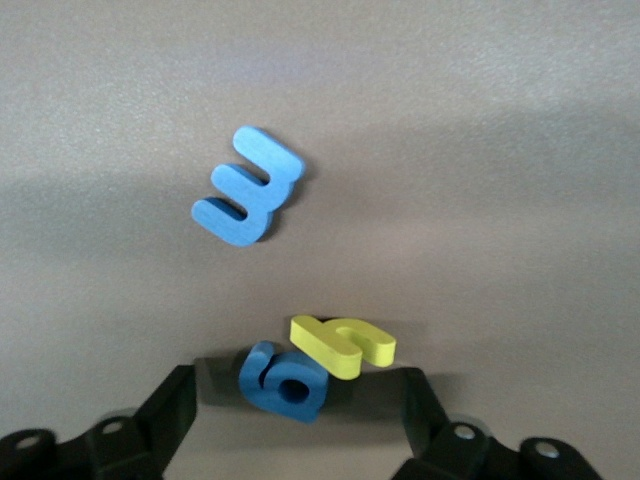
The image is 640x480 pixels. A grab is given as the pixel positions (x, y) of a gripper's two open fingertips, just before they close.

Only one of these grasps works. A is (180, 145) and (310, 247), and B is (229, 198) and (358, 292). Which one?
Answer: A

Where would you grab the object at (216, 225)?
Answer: [[191, 149], [309, 228]]

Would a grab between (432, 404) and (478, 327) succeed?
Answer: No

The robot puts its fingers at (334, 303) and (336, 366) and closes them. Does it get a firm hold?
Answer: Yes

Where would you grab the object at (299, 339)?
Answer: [[249, 322], [439, 346]]

